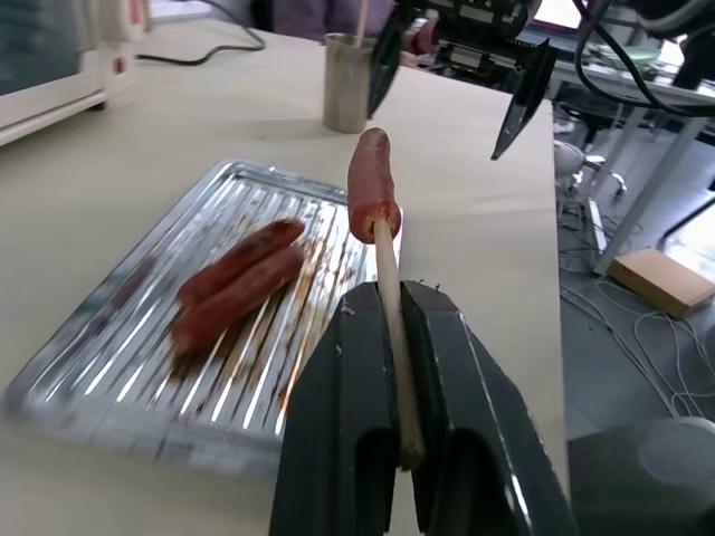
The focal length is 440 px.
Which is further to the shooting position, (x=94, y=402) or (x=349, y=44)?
(x=349, y=44)

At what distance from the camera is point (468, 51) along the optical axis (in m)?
0.286

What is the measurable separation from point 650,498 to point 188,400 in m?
0.355

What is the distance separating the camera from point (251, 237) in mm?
248

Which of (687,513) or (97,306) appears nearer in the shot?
(97,306)

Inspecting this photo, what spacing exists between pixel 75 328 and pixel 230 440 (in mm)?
90

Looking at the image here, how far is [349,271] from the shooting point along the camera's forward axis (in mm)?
259

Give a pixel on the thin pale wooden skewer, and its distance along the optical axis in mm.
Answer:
[390,293], 92 mm

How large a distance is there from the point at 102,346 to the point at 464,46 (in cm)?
27.3

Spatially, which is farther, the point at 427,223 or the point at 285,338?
the point at 427,223

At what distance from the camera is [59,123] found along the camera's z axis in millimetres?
369

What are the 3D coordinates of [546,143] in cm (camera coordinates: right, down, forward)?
(24.3, -15.8, 54.2)

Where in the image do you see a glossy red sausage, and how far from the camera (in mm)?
(371,184), 133 mm

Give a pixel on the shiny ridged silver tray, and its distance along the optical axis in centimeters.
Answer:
(135, 370), 17.8 centimeters

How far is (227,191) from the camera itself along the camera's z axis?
305 millimetres

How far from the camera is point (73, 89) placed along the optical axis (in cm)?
34.8

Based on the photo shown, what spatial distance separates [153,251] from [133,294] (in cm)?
3.6

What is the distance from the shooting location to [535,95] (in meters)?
0.286

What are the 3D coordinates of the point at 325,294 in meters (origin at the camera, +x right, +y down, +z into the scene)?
(-0.015, 0.013, 0.239)

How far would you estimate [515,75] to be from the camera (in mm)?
284
